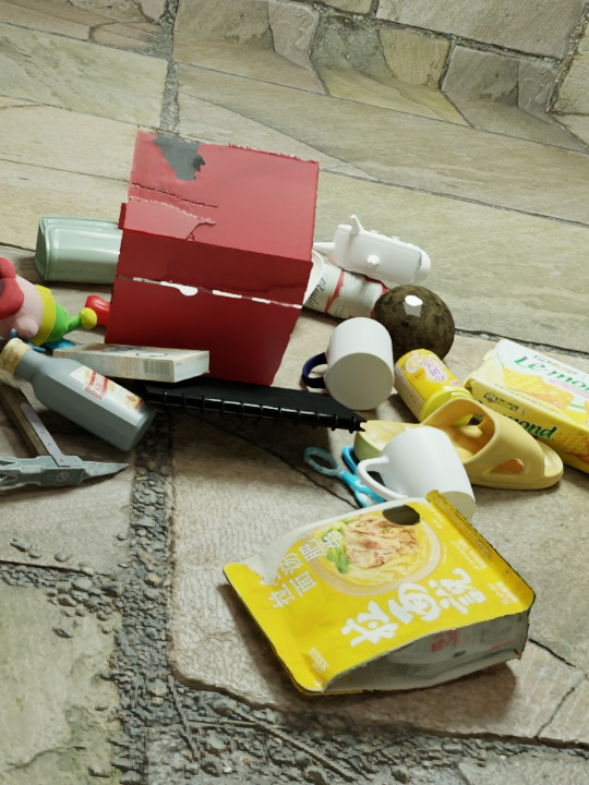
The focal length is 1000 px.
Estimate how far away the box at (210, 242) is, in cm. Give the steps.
Edges: (248, 147), (210, 375)
Real size ≈ 25.7 cm
Size in pixels = √((248 - 210)² + (375 - 147)²) = 231 px
Depth = focal length · real size / size in pixels = 1000 · 25.7 / 231 = 111.3 cm
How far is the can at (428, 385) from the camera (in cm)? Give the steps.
Edges: (395, 363), (471, 397)
Real size ≈ 10.1 cm
Size in pixels = √((471 - 395)² + (397 - 363)²) = 83 px
Depth = focal length · real size / size in pixels = 1000 · 10.1 / 83 = 121.7 cm
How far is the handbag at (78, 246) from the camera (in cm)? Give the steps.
Edges: (35, 250), (119, 250)
Real size ≈ 11.2 cm
Size in pixels = 119 - 35 = 84 px
Depth = focal length · real size / size in pixels = 1000 · 11.2 / 84 = 133.3 cm
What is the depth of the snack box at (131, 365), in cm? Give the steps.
Edges: (53, 355), (210, 366)
Real size ≈ 17.0 cm
Size in pixels = √((210 - 53)² + (366 - 355)²) = 157 px
Depth = focal length · real size / size in pixels = 1000 · 17.0 / 157 = 108.3 cm
